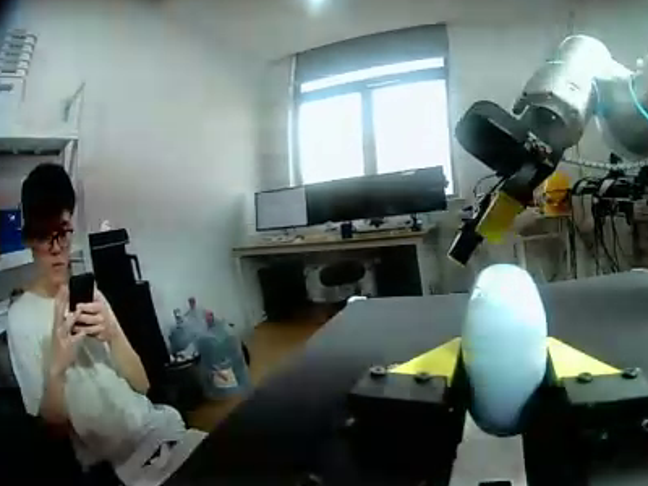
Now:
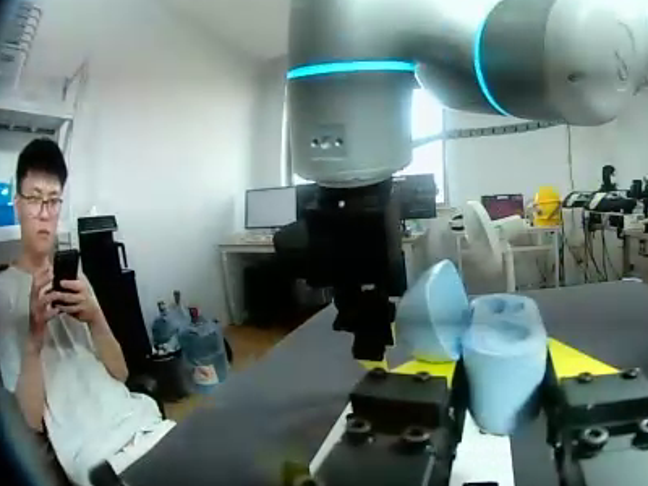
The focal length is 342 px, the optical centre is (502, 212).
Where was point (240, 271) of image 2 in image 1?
[254, 273]
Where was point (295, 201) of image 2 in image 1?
[305, 201]
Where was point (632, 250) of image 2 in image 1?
[642, 235]
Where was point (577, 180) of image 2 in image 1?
[585, 166]
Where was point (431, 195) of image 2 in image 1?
[440, 187]
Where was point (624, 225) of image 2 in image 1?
[633, 211]
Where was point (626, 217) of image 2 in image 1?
[635, 203]
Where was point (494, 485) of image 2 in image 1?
[507, 483]
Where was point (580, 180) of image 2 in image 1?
[588, 166]
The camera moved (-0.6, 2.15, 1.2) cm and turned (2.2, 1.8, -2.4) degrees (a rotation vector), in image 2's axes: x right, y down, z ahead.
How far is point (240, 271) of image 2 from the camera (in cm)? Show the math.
Same point in image 1: (254, 273)
Lens distortion: too large to triangulate
Depth by eye ≈ 224.4 cm
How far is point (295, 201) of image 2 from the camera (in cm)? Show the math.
Same point in image 1: (305, 201)
Lens distortion: too large to triangulate
Depth by eye ≈ 234.9 cm
